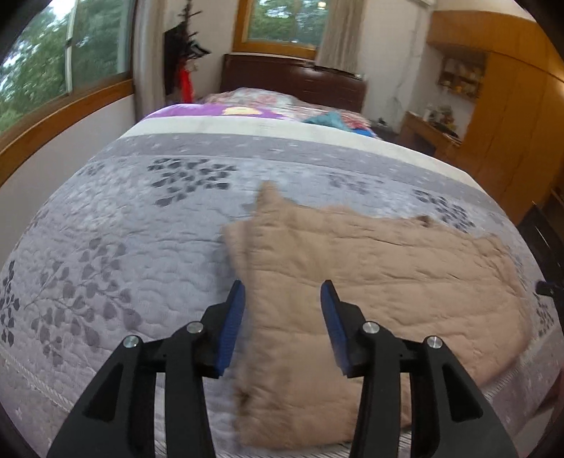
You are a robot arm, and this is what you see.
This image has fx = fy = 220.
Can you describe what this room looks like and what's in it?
It's a bedroom with windows showing green trees and tall wooden cabinets along the right side. Most of the view is a bed with a grey leaf-patterned cover, and a tan piece of fabric or clothing is spread out on it. Black gripper fingers reach in from the bottom edge.
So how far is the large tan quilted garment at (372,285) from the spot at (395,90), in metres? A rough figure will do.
3.39
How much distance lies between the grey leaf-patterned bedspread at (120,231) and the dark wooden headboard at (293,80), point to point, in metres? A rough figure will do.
2.90
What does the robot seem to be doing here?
Probably handling or folding the tan fabric
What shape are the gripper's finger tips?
Narrow and tapered, with rounded ends
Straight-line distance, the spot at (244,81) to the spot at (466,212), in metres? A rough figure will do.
2.89
